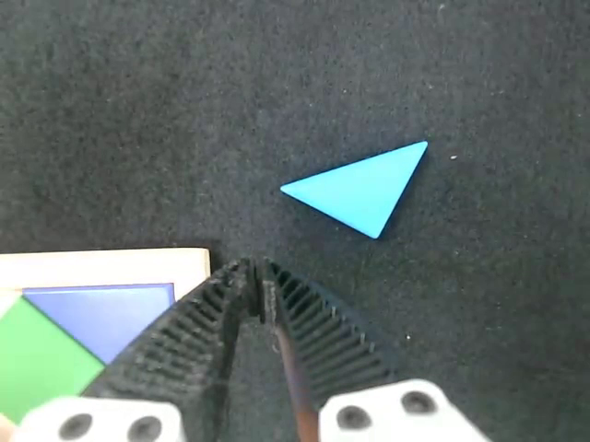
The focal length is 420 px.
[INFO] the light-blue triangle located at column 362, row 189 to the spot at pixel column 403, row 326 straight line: 2.0 inches
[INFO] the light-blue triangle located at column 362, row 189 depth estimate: 5.3 inches
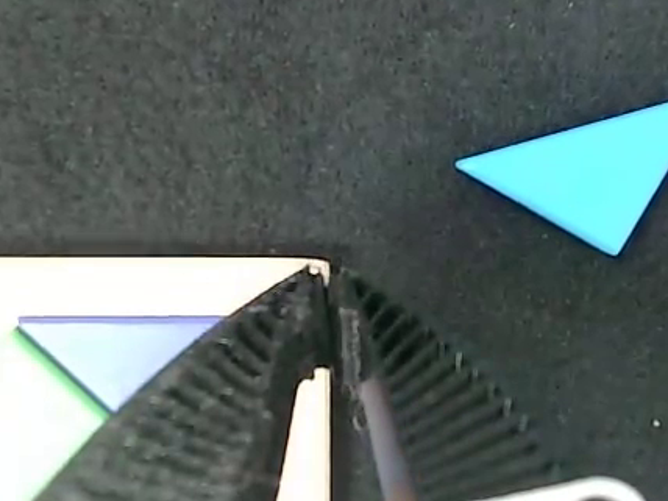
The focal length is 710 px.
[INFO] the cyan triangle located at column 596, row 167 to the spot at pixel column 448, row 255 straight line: 1.3 inches
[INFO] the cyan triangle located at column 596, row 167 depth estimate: 5.2 inches
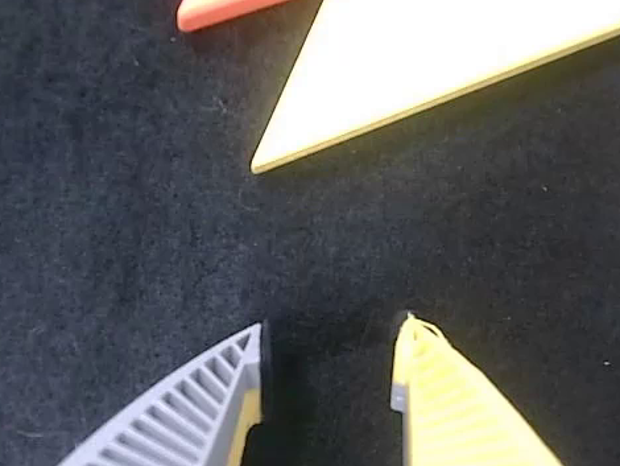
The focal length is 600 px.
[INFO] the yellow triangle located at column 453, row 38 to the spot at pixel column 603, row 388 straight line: 3.2 inches
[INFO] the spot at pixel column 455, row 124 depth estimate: 5.2 inches
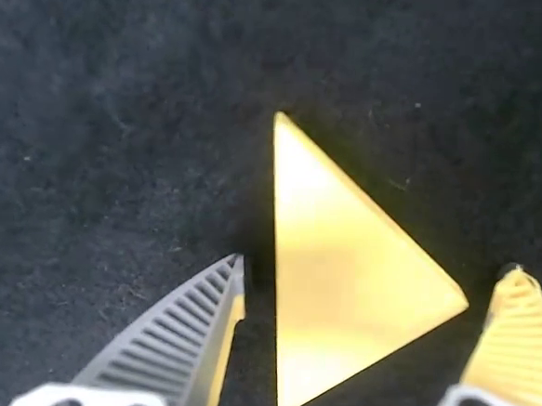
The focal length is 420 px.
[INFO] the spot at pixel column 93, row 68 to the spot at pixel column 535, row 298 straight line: 4.3 inches
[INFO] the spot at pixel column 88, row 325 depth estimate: 4.9 inches
